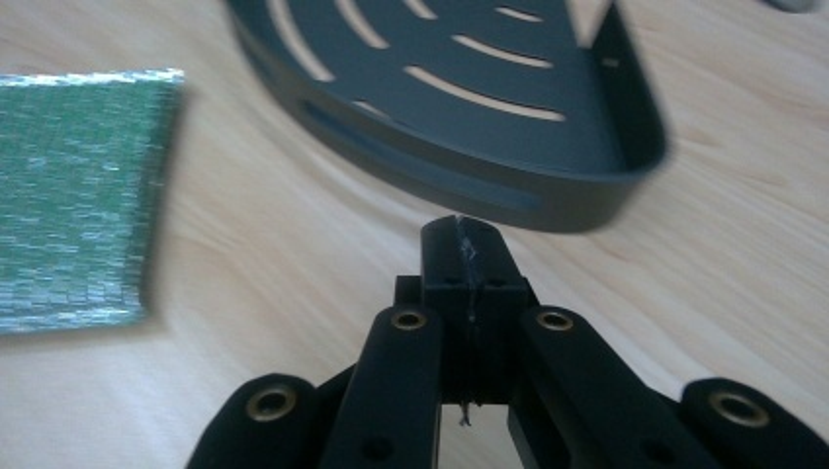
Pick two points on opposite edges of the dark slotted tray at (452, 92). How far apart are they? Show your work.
Physical size ~ 16.2 cm
Edges: (294, 116), (657, 116)
Size in the image = 657 - 294 = 363 px
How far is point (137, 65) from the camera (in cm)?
23.0
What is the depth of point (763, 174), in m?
0.21
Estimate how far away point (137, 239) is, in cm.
17.2
